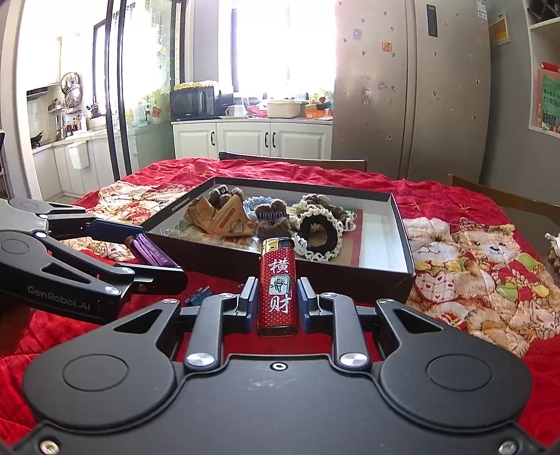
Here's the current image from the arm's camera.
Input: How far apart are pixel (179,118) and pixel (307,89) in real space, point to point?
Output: around 1.11 meters
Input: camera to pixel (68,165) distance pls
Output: around 2.42 meters
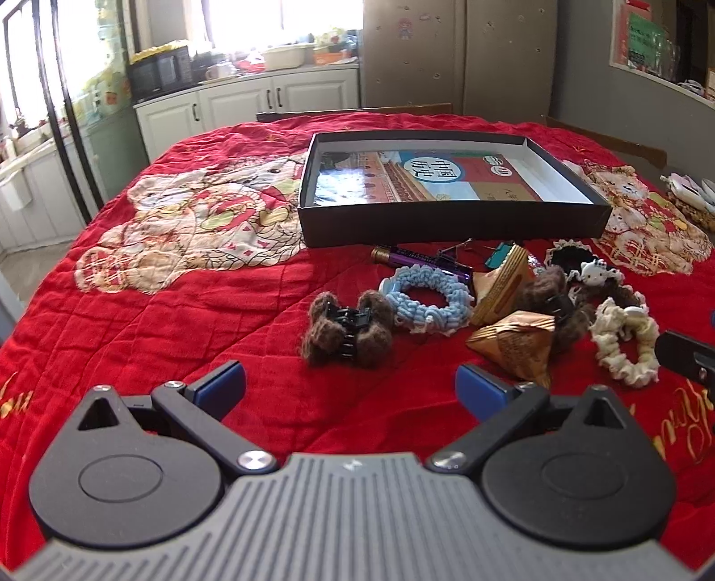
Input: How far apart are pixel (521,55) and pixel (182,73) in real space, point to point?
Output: around 1.77 meters
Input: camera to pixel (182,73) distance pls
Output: around 1.42 meters
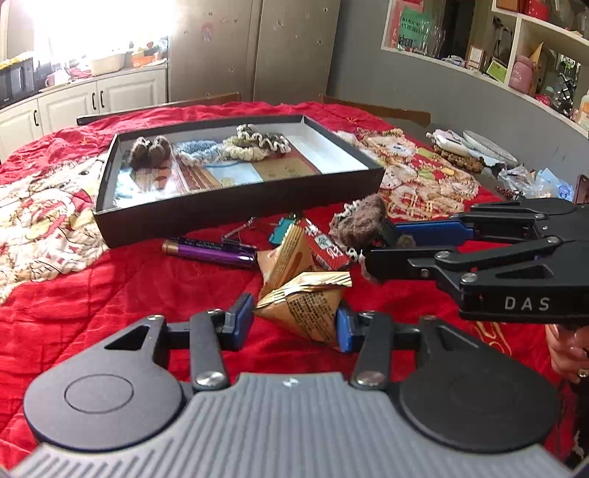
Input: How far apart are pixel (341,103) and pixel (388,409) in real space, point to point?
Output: around 0.93 meters
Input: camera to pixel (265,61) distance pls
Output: around 1.25 meters
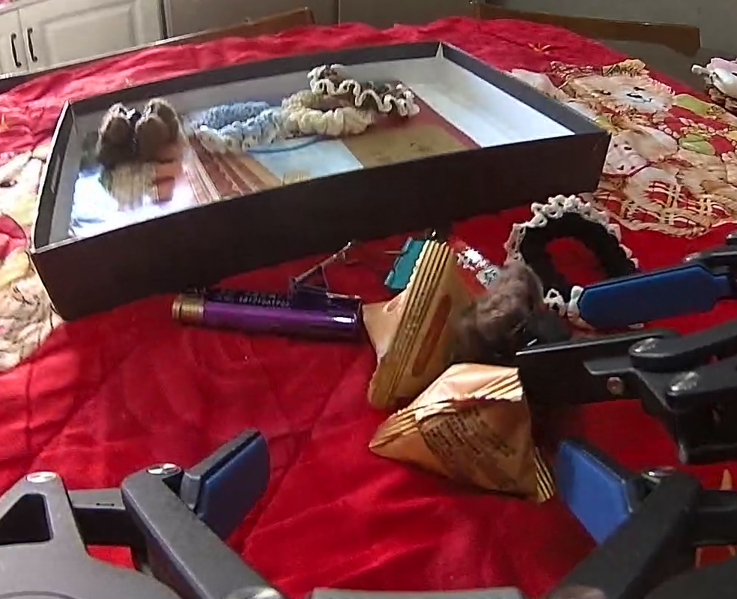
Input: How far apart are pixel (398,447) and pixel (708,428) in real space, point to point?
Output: around 0.10 meters
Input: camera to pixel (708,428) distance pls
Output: around 0.10 meters
